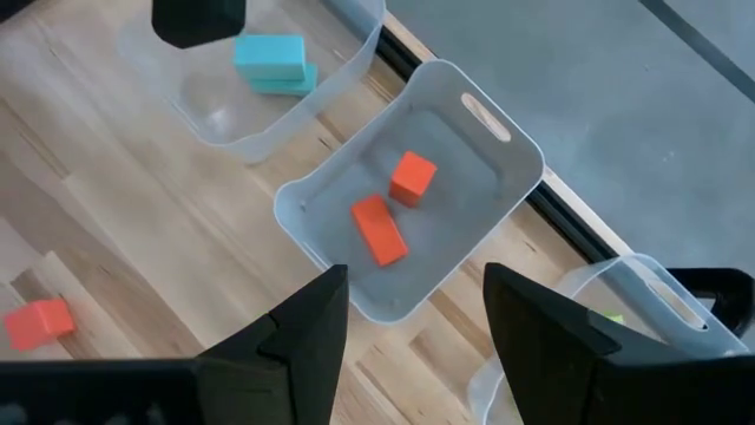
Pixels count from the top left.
Lateral shift needed to align the end effector with the gray bin at column 507, row 159?
[a] right 0.105 m
[b] left 0.105 m
a
How far in front of the tool tip does the gray bin at column 507, row 159 sit along the tool axis, ignoring sideways offset?
[a] 0.522 m
[b] 1.040 m
[c] 0.132 m
[d] 0.262 m
d
